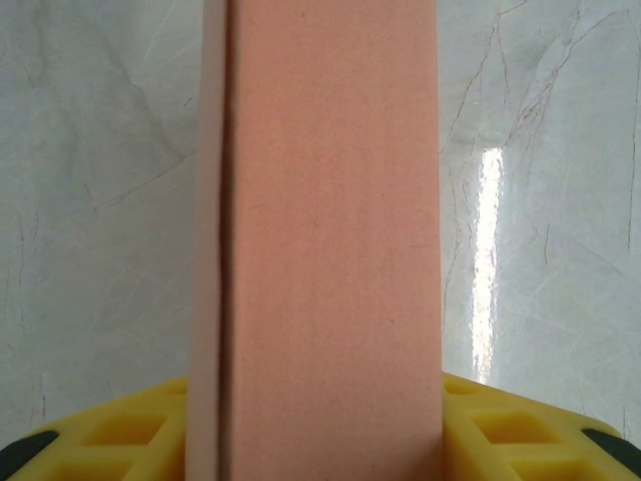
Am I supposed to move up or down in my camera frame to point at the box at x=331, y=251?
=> up
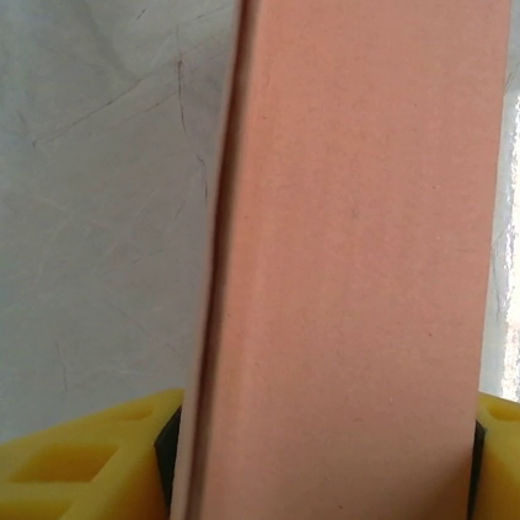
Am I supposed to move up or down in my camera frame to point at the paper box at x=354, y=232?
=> up
